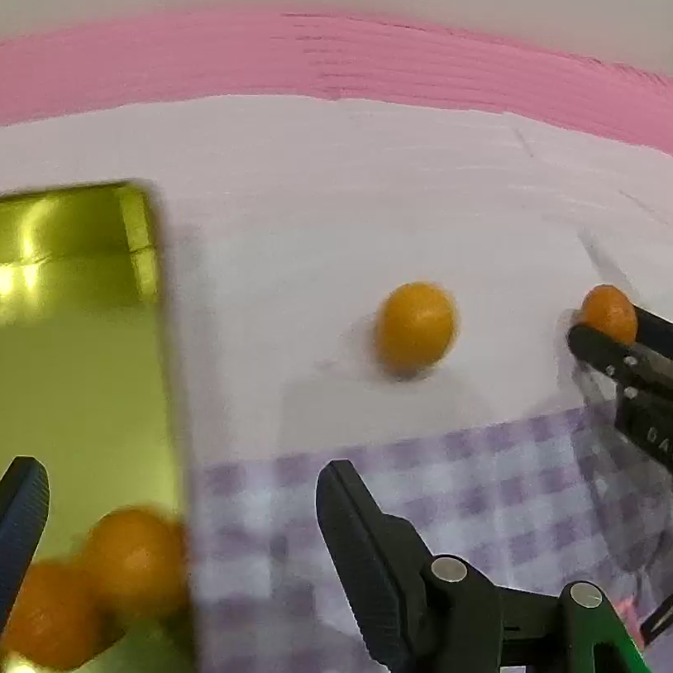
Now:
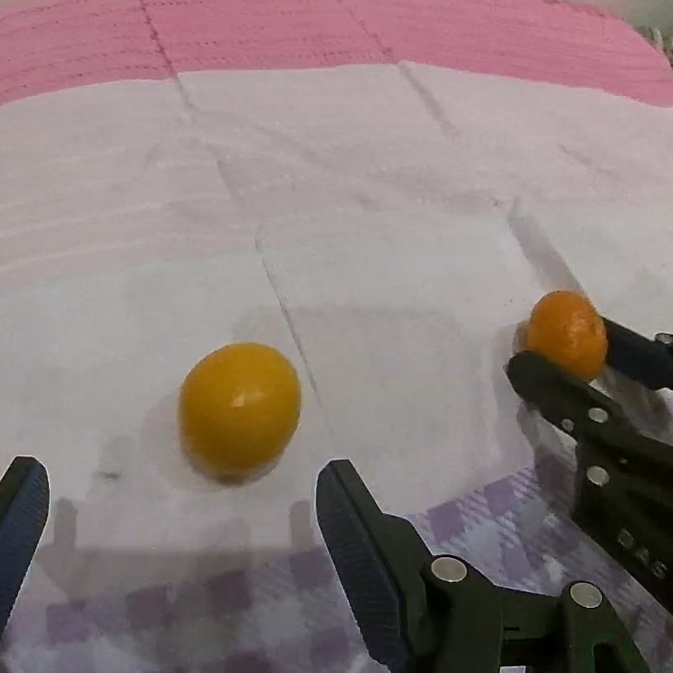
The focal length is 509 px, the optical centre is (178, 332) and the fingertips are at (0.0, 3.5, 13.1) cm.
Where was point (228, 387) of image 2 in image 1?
[413, 306]
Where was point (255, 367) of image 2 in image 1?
[429, 296]
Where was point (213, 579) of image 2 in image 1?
[396, 444]
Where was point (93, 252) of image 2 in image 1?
[294, 216]
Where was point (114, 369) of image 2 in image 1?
[319, 296]
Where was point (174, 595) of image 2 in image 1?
[369, 454]
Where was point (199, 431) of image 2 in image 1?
[393, 335]
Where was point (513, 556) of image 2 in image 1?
[569, 469]
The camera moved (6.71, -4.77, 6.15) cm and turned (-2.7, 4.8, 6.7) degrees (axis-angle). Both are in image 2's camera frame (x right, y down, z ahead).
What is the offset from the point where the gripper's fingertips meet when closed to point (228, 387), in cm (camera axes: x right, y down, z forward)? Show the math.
Same point in image 1: (413, 306)
Lens distortion: too large to triangulate
Depth by eye ≈ 13.8 cm
Right of the camera = (x − centre x) × depth ÷ focal length = (228 − 178) × 13.8 ÷ 509 = 1.4 cm
Down from the camera = (y − centre y) × depth ÷ focal length = (387 − 332) × 13.8 ÷ 509 = 1.5 cm
Offset = (right, down, depth) − fingertips = (1.4, 1.5, 13.8) − (0.0, 3.5, 13.1) = (1.4, -2.0, 0.7) cm
Would the fingertips close on that exact spot? maybe
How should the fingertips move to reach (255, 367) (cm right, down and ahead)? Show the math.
Same point in image 1: (429, 296)
Lens distortion: too large to triangulate
Depth by eye ≈ 14.0 cm
Right of the camera = (x − centre x) × depth ÷ focal length = (255 − 178) × 14.0 ÷ 509 = 2.1 cm
Down from the camera = (y − centre y) × depth ÷ focal length = (367 − 332) × 14.0 ÷ 509 = 1.0 cm
Offset = (right, down, depth) − fingertips = (2.1, 1.0, 14.0) − (0.0, 3.5, 13.1) = (2.1, -2.5, 0.9) cm
Would the fingertips close on that exact spot? no
